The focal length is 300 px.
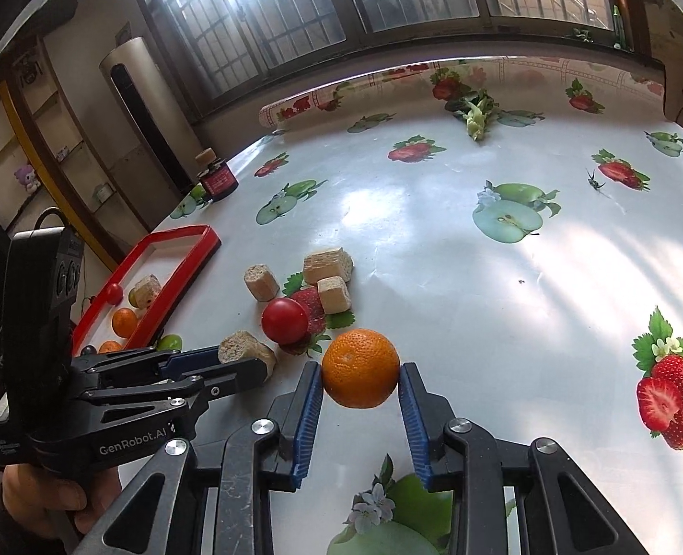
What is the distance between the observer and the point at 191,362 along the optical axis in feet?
0.568

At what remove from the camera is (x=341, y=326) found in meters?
0.201

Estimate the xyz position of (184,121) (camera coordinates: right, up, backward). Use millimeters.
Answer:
(-1111, 1100, -1648)

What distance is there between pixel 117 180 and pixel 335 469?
227.2 centimetres

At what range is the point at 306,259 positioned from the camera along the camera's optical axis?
0.223m

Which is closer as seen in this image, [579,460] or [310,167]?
[579,460]

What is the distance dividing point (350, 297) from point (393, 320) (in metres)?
0.040

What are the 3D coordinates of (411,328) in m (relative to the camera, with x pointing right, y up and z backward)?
(0.044, -0.032, -0.180)

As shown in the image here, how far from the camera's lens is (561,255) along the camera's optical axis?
171mm

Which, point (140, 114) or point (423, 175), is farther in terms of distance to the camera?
point (140, 114)

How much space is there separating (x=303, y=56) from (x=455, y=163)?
154.8 cm

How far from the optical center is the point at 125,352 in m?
0.170

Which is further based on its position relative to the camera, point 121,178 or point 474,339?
point 121,178

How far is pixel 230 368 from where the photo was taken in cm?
15.6

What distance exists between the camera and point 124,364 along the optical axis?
148 mm

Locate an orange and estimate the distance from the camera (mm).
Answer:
[360,366], 110 mm

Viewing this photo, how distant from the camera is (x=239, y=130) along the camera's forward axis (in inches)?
69.10

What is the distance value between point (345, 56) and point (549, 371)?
1.491 m
